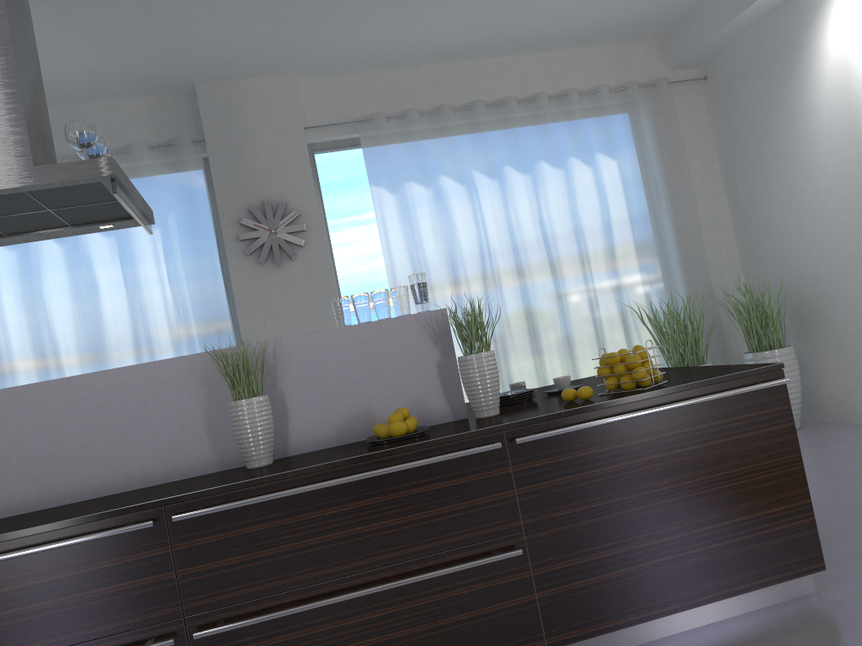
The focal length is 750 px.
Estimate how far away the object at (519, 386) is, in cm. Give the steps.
Endpoints: (509, 387), (526, 385)
True span ≈ 8.1 cm
Apparent span = √((526 − 509)² + (387 − 385)²) = 17 px
Depth = focal length × true span / apparent span = 750 × 8.1 / 17 = 357.4 cm
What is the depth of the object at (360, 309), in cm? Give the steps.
Endpoints: (359, 293), (365, 322)
True span ≈ 11.8 cm
Apparent span = √((365 − 359)² + (322 − 293)²) = 30 px
Depth = focal length × true span / apparent span = 750 × 11.8 / 30 = 295.0 cm
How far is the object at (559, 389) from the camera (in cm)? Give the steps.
Endpoints: (542, 390), (580, 379)
True span ≈ 17.3 cm
Apparent span = √((580 − 542)² + (390 − 379)²) = 40 px
Depth = focal length × true span / apparent span = 750 × 17.3 / 40 = 324.4 cm
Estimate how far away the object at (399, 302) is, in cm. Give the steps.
Endpoints: (399, 286), (404, 315)
True span ≈ 11.8 cm
Apparent span = √((404 − 399)² + (315 − 286)²) = 29 px
Depth = focal length × true span / apparent span = 750 × 11.8 / 29 = 305.2 cm
